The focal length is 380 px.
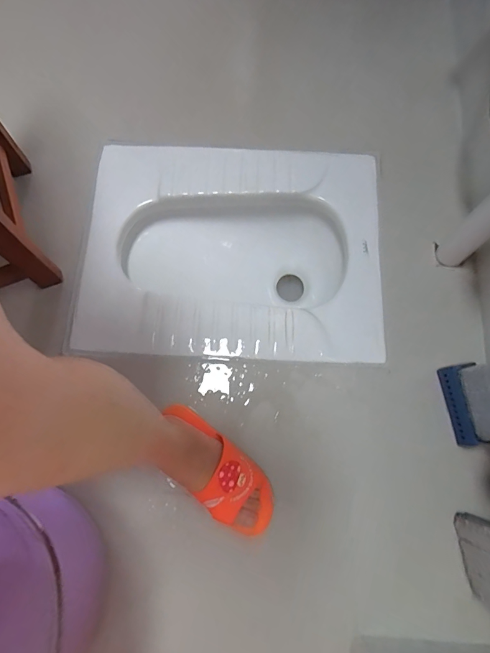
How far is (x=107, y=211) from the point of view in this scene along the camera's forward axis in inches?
30.65

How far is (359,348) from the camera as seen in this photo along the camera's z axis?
0.702m

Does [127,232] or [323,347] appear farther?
[127,232]

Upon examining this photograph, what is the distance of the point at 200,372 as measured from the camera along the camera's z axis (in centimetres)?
64.9

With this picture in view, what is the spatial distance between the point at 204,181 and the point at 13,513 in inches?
23.26

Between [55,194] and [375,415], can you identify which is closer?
[375,415]

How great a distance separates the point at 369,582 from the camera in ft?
1.899

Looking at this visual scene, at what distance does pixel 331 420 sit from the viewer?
63.9 centimetres

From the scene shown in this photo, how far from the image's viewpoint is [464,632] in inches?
21.21

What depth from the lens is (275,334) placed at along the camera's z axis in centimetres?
64.6

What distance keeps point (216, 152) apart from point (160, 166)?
116 millimetres

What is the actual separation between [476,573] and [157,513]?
46.1cm

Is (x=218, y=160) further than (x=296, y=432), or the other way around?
(x=218, y=160)

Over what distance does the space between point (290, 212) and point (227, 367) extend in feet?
1.145

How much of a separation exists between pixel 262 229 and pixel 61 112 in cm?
47.3

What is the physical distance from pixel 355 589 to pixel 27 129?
40.58 inches

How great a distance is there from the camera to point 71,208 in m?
0.798

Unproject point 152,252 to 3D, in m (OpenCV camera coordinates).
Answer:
(-0.189, -0.151, 0.769)

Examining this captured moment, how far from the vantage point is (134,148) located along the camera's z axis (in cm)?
73.6

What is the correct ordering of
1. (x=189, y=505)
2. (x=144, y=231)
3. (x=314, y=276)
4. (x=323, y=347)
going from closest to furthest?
(x=189, y=505) → (x=323, y=347) → (x=144, y=231) → (x=314, y=276)

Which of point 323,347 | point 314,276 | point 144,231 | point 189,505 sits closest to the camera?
point 189,505

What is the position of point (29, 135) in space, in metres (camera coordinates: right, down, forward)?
(-0.444, -0.394, 0.780)

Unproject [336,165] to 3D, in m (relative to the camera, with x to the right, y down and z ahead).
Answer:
(0.183, -0.322, 0.757)
